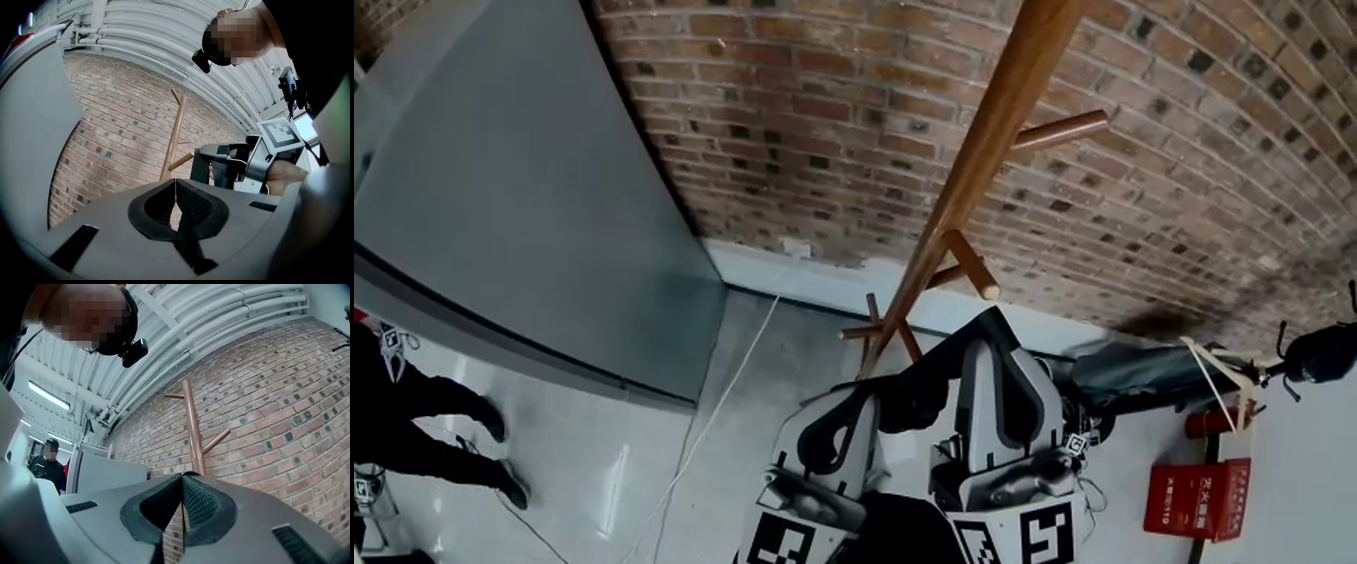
So how far away from us is the point at (152, 396) in this picture? A rough figure will do. The point at (152, 396) sits about 1395 mm away.
Distance of the point at (160, 468) relative to the point at (99, 389)? A rough figure will do. Close to 2024 mm.
In terms of depth, which comes first from the camera: the point at (110, 459) or the point at (242, 442)? The point at (242, 442) is closest.
From the camera, how far is the point at (254, 467)? A rough figure will do. I'd estimate 339 mm.
